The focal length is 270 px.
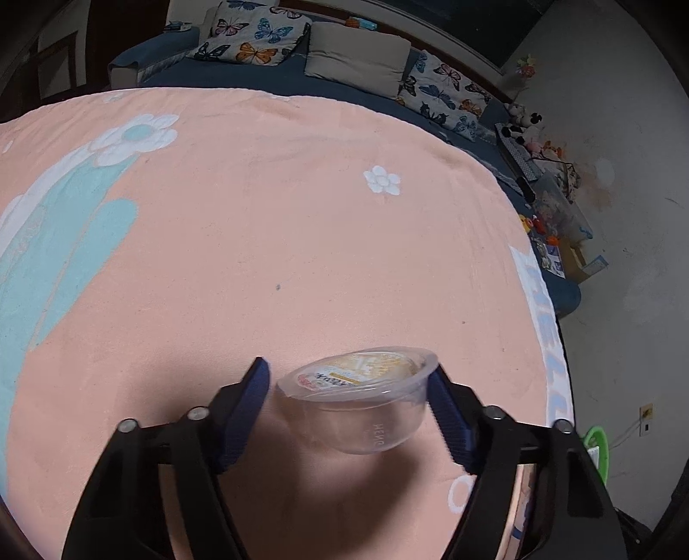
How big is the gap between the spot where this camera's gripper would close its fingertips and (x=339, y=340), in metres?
0.020

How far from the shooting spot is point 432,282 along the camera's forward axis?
0.647 ft

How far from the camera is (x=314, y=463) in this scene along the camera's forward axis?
4.47 inches

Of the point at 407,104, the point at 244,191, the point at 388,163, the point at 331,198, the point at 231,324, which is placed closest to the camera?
the point at 231,324

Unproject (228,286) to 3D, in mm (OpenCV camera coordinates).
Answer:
(-65, -4, 139)

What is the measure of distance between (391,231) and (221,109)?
22.0 centimetres

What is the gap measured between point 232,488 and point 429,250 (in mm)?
216

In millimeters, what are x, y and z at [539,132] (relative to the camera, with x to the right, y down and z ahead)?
(1468, -1201, 1295)

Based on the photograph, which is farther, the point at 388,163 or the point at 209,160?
the point at 388,163

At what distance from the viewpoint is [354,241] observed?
0.186 meters

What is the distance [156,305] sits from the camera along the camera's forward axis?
0.390 feet

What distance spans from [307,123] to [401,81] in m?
1.589

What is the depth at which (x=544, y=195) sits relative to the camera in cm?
117.7

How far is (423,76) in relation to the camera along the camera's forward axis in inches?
47.30

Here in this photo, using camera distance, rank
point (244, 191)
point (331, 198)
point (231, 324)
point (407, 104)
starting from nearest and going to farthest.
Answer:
point (231, 324) → point (244, 191) → point (331, 198) → point (407, 104)

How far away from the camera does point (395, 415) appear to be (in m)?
0.101

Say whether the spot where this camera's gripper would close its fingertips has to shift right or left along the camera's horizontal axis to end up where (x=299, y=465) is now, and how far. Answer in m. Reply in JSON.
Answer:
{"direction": "left", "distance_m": 0.022}

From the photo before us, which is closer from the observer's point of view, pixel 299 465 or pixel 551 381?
pixel 299 465

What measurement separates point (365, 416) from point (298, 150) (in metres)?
0.215

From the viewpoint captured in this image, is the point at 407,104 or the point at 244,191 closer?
the point at 244,191

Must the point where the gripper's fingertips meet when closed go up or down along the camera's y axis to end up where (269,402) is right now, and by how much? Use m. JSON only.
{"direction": "down", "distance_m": 0.020}

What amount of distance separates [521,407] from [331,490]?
0.580 feet

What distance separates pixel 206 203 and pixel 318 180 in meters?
0.091

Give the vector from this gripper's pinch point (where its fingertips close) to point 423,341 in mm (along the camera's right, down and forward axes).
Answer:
(53, -2, 39)

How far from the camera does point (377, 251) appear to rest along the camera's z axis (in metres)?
0.190

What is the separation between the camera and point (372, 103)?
1142 millimetres

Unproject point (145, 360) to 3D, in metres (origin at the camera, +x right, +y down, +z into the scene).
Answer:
(-0.102, 0.035, 0.105)
